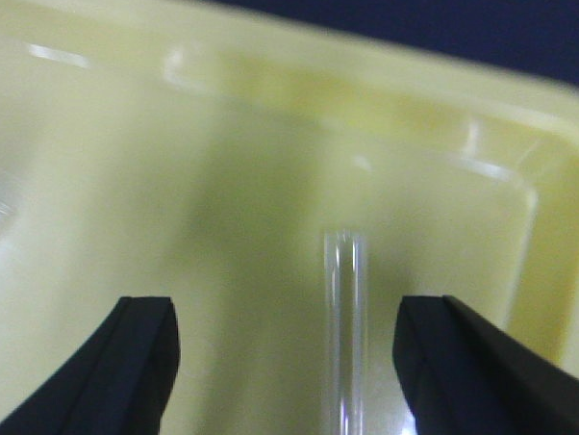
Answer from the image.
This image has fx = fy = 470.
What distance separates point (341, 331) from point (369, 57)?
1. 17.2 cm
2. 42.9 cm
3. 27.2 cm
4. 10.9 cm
4. 10.9 cm
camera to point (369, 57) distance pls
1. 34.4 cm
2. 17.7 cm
2. 17.7 cm
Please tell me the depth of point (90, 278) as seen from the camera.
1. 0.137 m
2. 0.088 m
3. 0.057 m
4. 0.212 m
4. 0.212 m
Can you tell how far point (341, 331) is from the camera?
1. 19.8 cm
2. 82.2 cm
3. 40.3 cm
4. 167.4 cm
1. 19.8 cm
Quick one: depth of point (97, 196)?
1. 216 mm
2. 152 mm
1. 216 mm
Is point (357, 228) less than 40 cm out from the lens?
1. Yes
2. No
1. Yes
